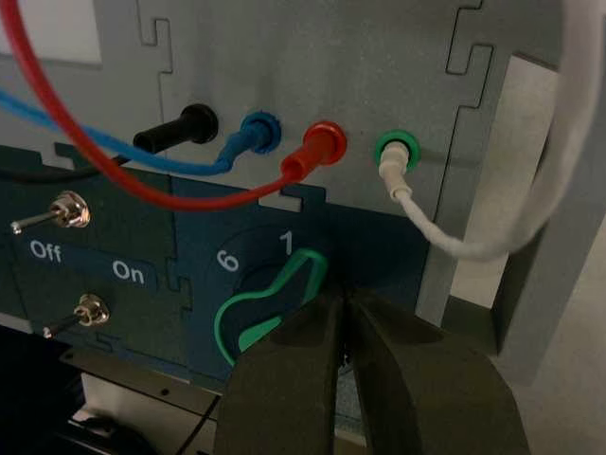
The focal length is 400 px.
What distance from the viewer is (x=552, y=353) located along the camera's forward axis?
0.230 meters

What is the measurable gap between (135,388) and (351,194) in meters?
0.491

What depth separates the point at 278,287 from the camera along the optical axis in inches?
5.62

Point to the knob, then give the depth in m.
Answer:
[265,305], 0.147 m

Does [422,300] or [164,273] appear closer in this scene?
[422,300]

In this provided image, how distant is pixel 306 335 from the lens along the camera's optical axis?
9.6cm

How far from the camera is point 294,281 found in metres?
0.145

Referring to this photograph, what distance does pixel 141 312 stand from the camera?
19.6cm

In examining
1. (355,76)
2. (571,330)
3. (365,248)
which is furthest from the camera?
(571,330)

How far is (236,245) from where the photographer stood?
161 mm

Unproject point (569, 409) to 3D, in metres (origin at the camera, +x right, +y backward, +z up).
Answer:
(0.165, -0.241, -0.113)

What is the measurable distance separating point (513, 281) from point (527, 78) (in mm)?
100

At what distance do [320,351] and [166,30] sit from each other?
0.375ft

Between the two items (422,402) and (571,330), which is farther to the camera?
(571,330)

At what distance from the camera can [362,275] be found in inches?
5.85

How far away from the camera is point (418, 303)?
0.146 meters

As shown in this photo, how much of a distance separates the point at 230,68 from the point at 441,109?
0.225 ft

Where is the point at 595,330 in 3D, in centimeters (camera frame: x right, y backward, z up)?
(16.3, -21.6, -5.7)
